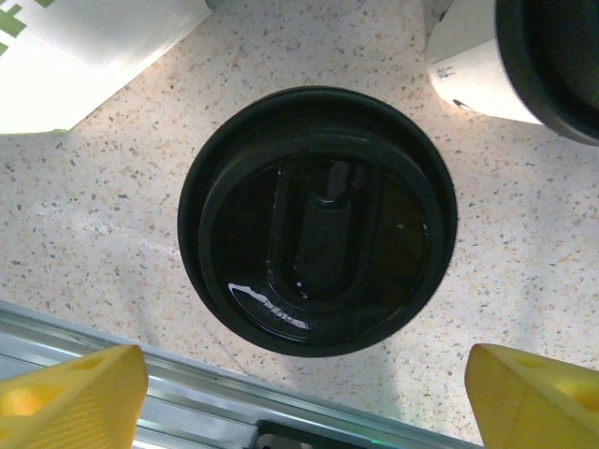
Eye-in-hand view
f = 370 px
- Suppose the black lid at [524, 65] gets towed away from the metal rail at [187, 374]. Which side of the black lid at [524, 65] is at the front, left or right?
- right
- Reading this photo right to left, which comes first, the metal rail at [187, 374] or the black lid at [524, 65]?
- the black lid
